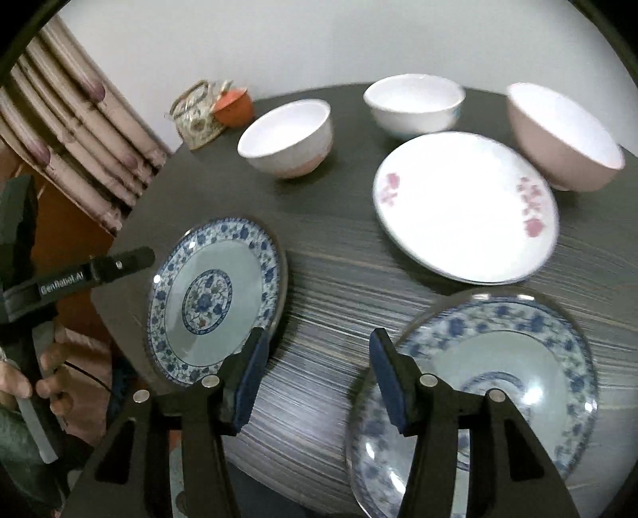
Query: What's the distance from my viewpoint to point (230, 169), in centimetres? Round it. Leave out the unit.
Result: 35
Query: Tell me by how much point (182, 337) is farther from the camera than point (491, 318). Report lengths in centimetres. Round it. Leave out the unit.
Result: 9
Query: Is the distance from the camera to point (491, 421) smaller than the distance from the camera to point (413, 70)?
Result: yes
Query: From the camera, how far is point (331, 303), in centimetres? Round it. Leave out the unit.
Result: 20
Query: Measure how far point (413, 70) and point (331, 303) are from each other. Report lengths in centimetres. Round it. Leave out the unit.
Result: 42
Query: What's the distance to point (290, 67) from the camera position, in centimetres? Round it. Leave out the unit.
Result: 37
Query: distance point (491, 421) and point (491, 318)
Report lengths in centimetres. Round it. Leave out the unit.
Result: 11
